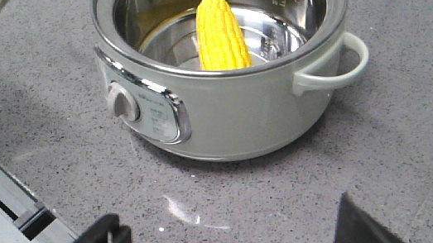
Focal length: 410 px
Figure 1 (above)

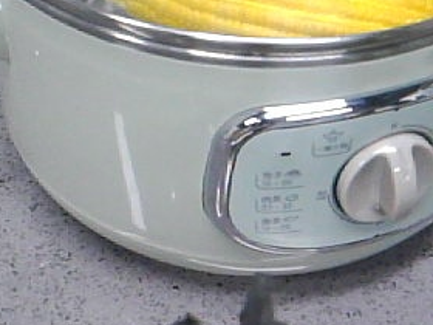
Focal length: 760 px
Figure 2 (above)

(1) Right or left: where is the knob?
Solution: right
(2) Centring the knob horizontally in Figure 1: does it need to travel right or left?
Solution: right
